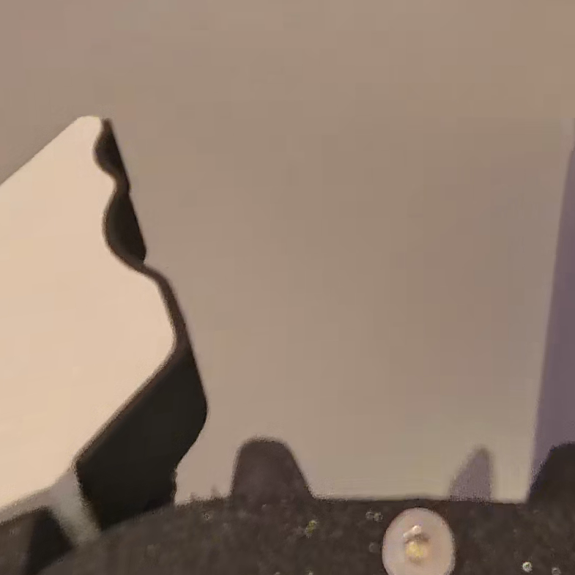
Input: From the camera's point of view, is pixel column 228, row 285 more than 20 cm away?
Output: yep
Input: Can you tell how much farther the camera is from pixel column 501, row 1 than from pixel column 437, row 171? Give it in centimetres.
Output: 7.2
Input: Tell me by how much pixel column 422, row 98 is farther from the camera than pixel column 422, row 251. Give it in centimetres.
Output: 5.6
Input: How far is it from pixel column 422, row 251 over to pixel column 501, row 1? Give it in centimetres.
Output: 26.3
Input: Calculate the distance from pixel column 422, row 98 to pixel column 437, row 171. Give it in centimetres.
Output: 6.9
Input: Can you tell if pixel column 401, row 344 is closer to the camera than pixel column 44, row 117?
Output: yep
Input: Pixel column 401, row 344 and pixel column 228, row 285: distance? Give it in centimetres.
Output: 10.2
